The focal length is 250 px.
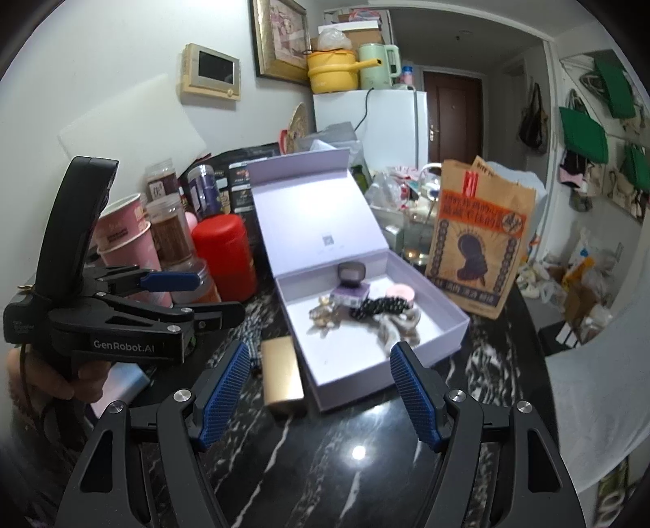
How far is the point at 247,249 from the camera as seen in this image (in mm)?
437

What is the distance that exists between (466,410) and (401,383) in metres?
0.036

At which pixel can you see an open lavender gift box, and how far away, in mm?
(358, 384), 267 mm

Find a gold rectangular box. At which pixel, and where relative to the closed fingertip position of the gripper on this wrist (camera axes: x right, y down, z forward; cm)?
[282,376], offset (-4.5, 8.1, 14.9)

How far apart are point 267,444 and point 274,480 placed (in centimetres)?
4.8

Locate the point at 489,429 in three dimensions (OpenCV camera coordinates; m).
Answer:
(0.057, 0.051, 0.058)

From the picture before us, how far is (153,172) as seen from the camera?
35.0 cm

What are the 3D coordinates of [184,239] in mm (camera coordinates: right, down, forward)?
(-213, -60, 348)

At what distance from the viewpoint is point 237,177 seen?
493mm

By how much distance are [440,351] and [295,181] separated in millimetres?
424

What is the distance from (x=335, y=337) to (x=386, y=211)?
11.61 inches

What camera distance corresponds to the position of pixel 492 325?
34.9cm

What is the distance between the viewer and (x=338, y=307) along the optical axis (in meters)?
0.389

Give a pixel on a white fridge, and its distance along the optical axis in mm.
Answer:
[390,122], 899 mm

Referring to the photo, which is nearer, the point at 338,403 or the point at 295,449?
the point at 295,449

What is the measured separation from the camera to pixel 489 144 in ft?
8.522

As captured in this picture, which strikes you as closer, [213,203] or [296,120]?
[213,203]

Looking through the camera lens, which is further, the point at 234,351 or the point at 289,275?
the point at 289,275

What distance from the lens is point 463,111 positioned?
8.576 feet

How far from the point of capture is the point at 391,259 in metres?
0.464
